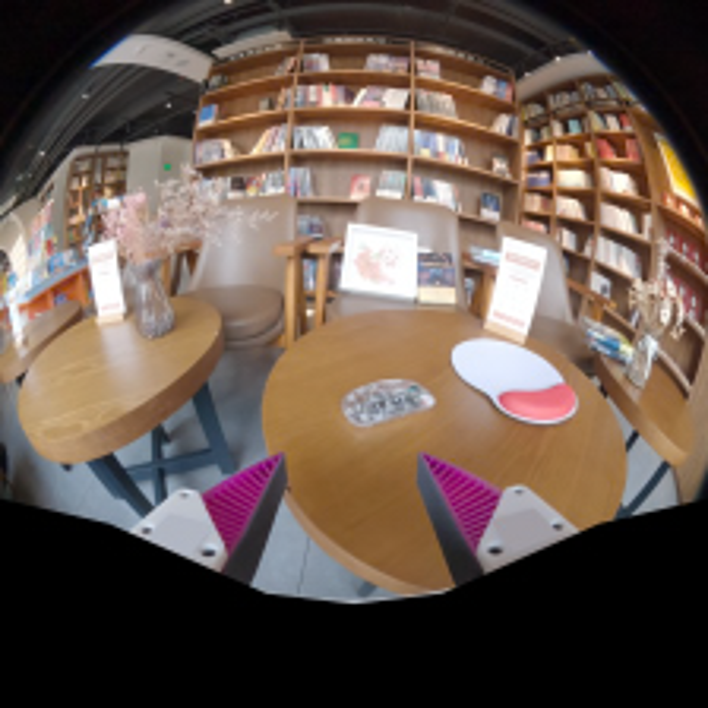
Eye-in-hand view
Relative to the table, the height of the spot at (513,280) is 12.9 cm.
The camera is 22.7 cm above the table.
